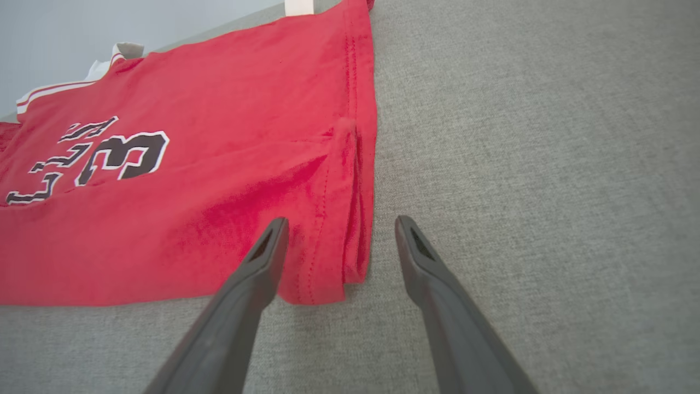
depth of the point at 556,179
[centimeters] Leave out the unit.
12.0
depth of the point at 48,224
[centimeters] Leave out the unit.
16.9
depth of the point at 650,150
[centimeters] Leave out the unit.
11.6
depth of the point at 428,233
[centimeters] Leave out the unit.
12.2
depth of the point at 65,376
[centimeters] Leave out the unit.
13.4
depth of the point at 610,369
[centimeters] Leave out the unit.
9.1
